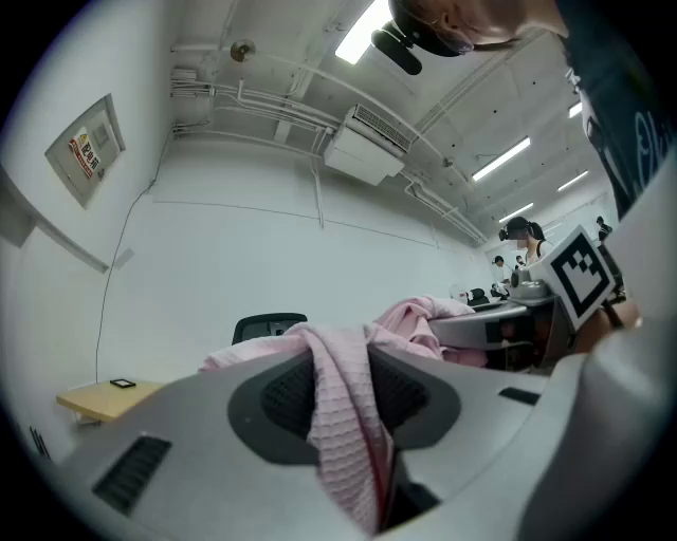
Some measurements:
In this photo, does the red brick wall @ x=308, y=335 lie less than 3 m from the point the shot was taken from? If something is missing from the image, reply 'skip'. skip
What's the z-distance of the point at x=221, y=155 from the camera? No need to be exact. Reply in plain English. Seen from the camera, the point at x=221, y=155 lies at a depth of 1.3 m.
